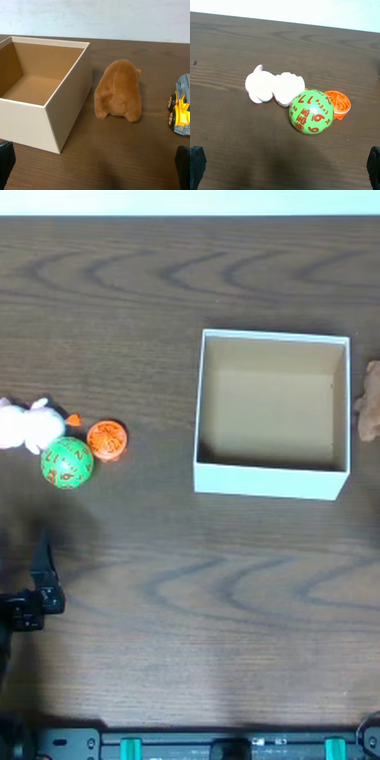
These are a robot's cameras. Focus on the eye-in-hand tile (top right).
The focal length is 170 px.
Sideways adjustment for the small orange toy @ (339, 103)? right: 9.4 centimeters
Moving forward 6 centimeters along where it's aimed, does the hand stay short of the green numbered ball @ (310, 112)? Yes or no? yes
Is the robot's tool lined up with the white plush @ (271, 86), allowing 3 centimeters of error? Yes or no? no
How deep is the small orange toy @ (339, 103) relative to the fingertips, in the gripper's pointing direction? 18.0 centimeters
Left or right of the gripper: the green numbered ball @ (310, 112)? right
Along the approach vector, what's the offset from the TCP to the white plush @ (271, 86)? 19.0 centimeters
